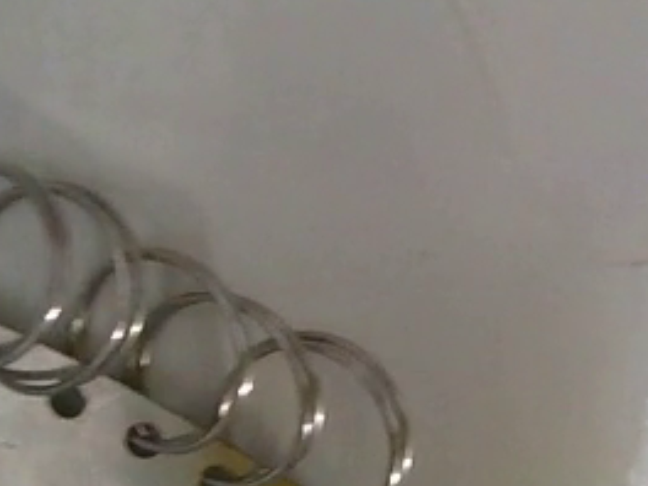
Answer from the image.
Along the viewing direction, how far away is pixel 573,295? Around 4.3 inches
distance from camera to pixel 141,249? Around 4.4 inches
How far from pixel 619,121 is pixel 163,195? Around 2.0 inches
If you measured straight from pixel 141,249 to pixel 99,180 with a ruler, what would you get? Around 0.3 inches
